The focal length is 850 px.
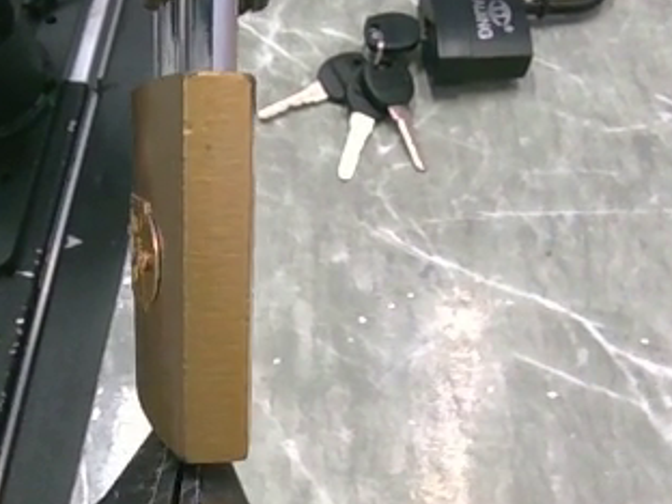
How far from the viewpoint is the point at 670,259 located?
16.53 inches

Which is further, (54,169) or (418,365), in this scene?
(54,169)

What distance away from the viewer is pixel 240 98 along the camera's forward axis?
0.108 m

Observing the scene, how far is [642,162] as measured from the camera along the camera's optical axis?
0.444 m

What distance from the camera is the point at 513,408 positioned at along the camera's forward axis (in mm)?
383

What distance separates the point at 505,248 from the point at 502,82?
9.6 cm

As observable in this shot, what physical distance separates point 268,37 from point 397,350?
0.191 meters

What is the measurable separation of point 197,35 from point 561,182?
0.348 m

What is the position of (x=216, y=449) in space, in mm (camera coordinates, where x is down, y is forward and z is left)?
(26, 111, 16)

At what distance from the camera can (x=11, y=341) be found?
386mm

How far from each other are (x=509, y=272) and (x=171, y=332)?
315 mm

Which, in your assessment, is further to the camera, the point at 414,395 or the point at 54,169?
the point at 54,169

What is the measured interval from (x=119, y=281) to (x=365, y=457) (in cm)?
14.6

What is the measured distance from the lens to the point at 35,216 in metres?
0.417

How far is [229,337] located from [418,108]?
35.9cm

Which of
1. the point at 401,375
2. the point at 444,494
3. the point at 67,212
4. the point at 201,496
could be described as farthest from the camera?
the point at 67,212

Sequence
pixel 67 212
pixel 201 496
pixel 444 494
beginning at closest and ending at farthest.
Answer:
pixel 201 496 → pixel 444 494 → pixel 67 212

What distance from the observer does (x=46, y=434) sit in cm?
37.2

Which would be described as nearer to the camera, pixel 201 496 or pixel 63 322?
pixel 201 496

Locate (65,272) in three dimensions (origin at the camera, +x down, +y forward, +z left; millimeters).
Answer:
(10, 412, 135)

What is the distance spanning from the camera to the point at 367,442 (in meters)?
0.373

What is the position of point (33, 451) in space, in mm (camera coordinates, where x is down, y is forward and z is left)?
(91, 368, 138)

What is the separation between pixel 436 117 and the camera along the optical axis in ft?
1.483
